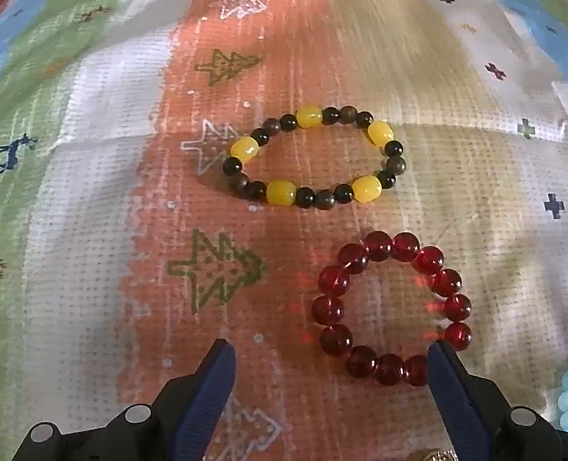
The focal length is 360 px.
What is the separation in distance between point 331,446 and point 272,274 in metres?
0.077

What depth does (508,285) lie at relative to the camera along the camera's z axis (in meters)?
0.152

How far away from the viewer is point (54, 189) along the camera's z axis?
0.553ft

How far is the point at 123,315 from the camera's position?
0.142 meters

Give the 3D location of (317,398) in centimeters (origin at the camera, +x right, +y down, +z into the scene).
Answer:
(1.2, 6.7, 13.1)

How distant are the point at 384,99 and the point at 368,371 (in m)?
0.152

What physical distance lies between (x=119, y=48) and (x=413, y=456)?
0.993 ft

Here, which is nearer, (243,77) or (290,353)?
(290,353)

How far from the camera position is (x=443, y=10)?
0.252 metres

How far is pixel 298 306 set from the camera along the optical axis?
14.9 cm

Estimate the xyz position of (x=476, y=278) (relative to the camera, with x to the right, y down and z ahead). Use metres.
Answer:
(0.093, 0.023, 0.153)

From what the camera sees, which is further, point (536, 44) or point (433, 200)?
point (536, 44)

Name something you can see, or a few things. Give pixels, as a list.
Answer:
- red bead bracelet (392, 307)

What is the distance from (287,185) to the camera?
167mm

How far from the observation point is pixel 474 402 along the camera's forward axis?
0.073 meters

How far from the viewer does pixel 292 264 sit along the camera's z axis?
157mm

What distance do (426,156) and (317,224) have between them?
75 mm

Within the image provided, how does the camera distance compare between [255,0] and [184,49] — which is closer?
[184,49]
